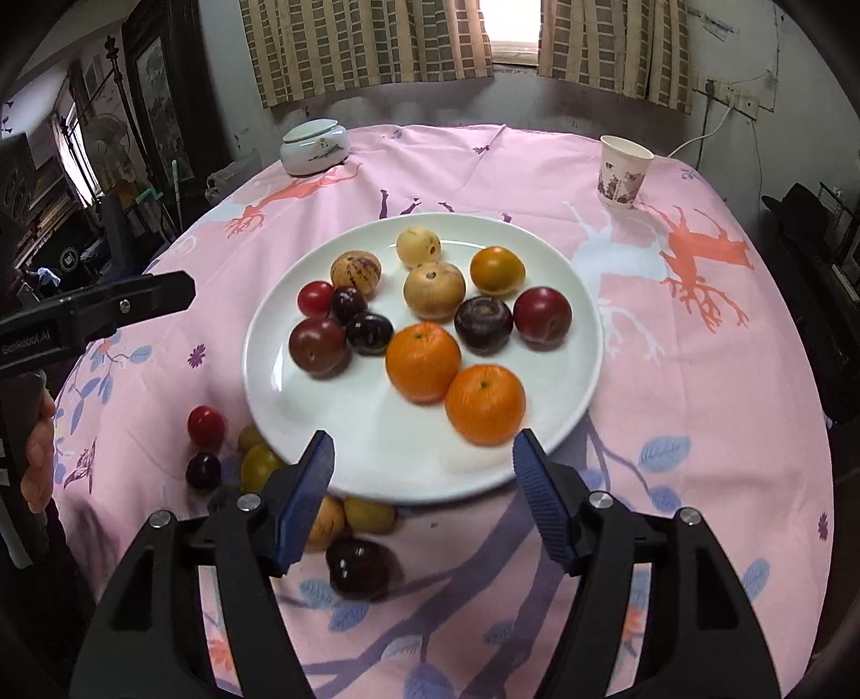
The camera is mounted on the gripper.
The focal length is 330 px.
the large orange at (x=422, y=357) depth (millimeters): 187
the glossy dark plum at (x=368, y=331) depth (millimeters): 221
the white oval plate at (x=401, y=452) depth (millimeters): 190
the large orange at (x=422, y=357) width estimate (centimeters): 4.5
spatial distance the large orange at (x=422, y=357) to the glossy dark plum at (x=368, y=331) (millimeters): 53
